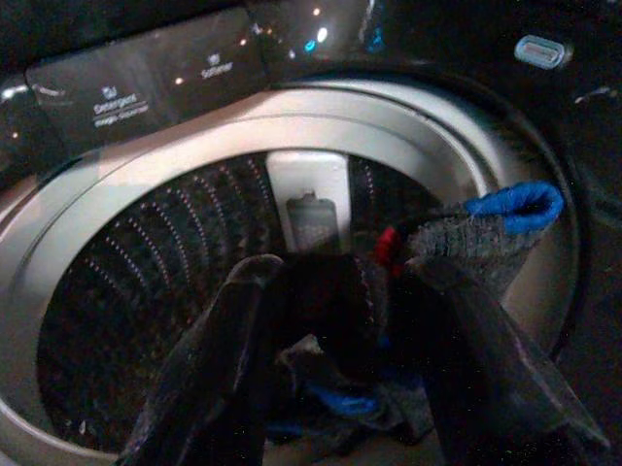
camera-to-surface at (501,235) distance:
11 centimetres
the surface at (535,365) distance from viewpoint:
6 centimetres
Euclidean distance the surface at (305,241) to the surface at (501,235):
57 centimetres
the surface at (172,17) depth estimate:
32 centimetres
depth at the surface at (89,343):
45 centimetres
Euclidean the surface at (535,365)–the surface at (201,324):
6 centimetres
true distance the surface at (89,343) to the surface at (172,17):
36 centimetres
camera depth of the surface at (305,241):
67 centimetres
